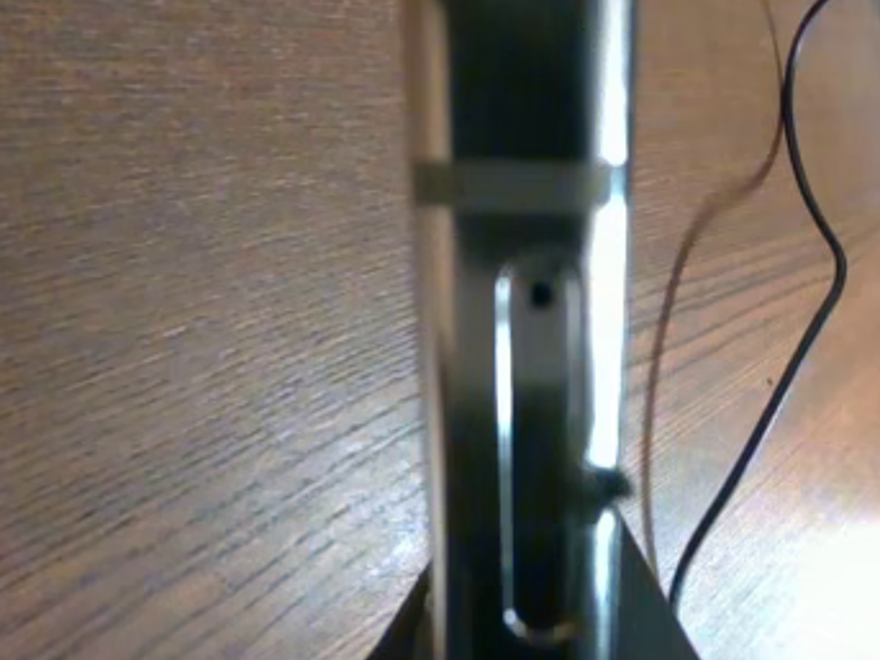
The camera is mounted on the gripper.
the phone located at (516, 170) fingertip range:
5.5 centimetres
